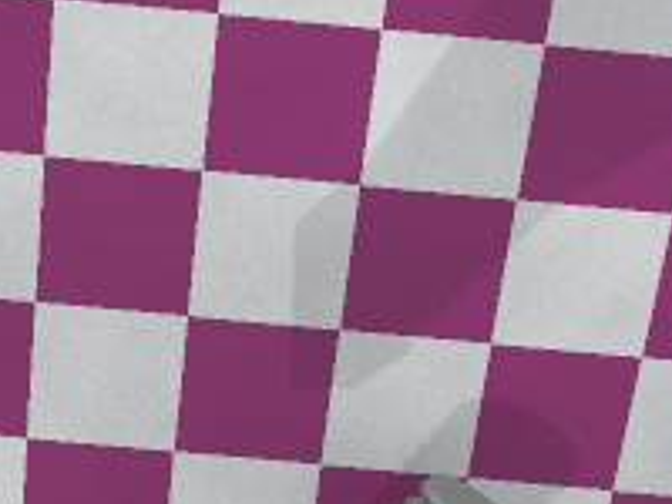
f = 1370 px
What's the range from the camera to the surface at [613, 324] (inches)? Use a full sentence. The z-distance from the camera to the surface at [613, 324] is 7.4 inches.
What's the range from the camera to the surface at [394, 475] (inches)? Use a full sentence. The z-distance from the camera to the surface at [394, 475] is 7.6 inches.
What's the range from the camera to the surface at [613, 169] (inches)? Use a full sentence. The z-distance from the camera to the surface at [613, 169] is 7.1 inches.
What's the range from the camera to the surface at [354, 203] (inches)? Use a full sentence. The z-distance from the camera to the surface at [354, 203] is 7.0 inches.
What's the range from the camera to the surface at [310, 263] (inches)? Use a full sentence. The z-distance from the camera to the surface at [310, 263] is 7.1 inches.
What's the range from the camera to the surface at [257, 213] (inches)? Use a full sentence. The z-distance from the camera to the surface at [257, 213] is 7.0 inches.
